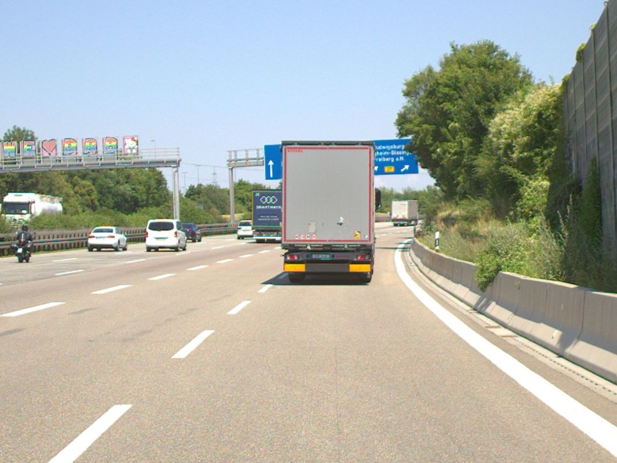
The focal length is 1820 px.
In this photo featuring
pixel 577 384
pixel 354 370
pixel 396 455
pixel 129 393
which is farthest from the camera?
pixel 354 370

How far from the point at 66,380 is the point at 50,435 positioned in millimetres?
4753

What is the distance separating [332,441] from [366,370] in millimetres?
6416

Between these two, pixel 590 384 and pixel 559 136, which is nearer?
pixel 590 384

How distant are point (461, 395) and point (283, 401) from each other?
5.56 ft

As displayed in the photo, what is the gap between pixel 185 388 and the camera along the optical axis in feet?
57.7

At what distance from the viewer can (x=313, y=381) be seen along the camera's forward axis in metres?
18.4

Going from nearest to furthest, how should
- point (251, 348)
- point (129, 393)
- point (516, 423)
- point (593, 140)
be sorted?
point (516, 423), point (129, 393), point (251, 348), point (593, 140)

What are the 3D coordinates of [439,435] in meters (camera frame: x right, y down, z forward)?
(0.98, 1.53, 13.69)

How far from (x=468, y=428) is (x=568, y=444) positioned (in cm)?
113

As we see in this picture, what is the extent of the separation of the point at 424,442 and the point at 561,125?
3895 centimetres

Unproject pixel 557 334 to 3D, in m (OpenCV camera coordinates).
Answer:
(3.33, 1.38, 24.31)

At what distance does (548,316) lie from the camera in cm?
2617

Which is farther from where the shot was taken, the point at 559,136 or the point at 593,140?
the point at 559,136

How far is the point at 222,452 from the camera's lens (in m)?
12.5

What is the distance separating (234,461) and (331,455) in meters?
0.73

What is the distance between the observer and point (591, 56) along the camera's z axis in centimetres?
3966

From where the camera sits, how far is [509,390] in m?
17.3

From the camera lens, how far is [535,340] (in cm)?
2535

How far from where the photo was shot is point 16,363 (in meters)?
20.8

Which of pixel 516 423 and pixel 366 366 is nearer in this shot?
pixel 516 423

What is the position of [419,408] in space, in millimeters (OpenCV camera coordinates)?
(960, 1515, 15666)

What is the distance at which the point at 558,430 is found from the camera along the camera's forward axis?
45.6 feet
